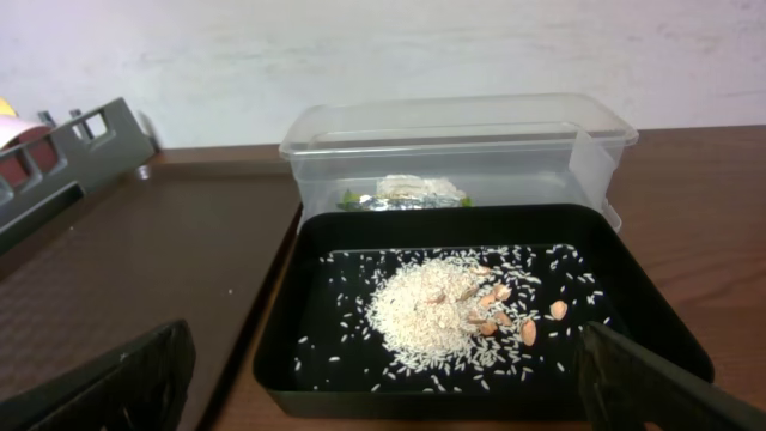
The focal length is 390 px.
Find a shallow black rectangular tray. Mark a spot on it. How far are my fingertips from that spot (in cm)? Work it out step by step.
Where the fingertips would meet: pixel (378, 356), depth ≈ 9.5 cm
Shallow black rectangular tray: pixel (541, 399), depth ≈ 21.7 cm
Ahead = object depth − fingertip depth = 21.7 − 9.5 = 12.2 cm
Right of the fingertips ≈ 9.2 cm
Down from the fingertips ≈ 7.0 cm
Straight-line distance = √(ahead² + right² + down²) = √(12.2² + 9.2² + 7.0²) = 16.8 cm
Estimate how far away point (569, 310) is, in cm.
30.2
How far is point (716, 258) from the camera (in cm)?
34.1
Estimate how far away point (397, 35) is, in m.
0.527
